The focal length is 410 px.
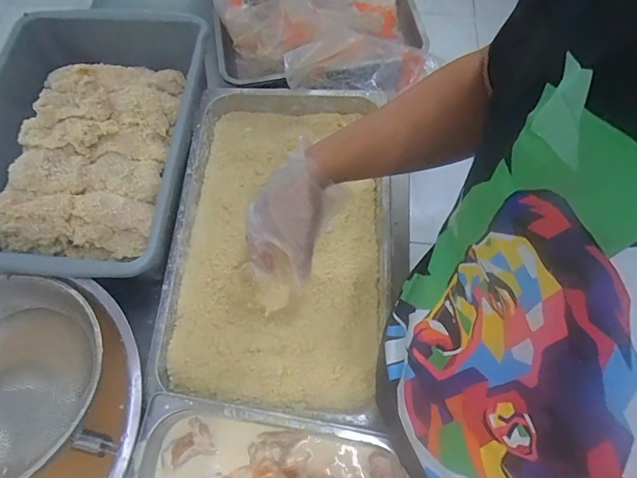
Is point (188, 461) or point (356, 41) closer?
point (188, 461)

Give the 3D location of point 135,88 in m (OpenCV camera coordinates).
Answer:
(-0.301, -0.247, 0.648)

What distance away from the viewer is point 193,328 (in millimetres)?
568

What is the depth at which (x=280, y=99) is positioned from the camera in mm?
718

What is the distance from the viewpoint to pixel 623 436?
17.8 cm

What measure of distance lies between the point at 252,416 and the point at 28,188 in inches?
17.84

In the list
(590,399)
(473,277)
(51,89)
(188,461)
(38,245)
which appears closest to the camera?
(590,399)

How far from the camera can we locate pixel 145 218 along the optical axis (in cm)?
57.1

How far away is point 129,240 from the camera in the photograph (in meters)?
0.566

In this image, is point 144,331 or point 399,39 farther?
point 399,39

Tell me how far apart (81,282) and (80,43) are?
0.458 meters

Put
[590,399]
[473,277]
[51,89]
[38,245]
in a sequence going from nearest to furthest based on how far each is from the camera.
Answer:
1. [590,399]
2. [473,277]
3. [38,245]
4. [51,89]

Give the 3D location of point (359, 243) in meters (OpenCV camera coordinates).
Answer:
(0.062, 0.007, 0.638)

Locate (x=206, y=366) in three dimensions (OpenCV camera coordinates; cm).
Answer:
(-15.4, 17.5, 55.0)

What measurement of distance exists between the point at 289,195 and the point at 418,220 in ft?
0.940

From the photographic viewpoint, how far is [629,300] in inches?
7.12

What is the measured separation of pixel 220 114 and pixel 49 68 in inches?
12.17

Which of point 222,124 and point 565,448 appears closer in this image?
point 565,448

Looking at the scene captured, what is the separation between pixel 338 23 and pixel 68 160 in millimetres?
523

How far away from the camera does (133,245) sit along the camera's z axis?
0.569 meters

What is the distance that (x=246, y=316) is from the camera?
598mm

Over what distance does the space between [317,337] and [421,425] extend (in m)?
0.245

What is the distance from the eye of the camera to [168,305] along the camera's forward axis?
0.557m
